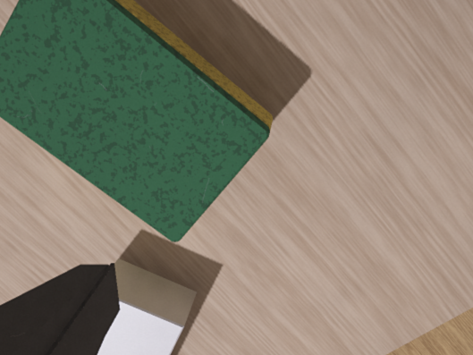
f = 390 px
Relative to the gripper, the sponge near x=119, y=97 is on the left.
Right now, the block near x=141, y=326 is 141 mm from the gripper tips.
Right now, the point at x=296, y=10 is 122 mm from the gripper tips.
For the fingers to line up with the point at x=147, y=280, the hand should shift 79 mm left.
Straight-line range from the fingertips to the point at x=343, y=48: 115 mm.
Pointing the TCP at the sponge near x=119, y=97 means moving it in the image up.
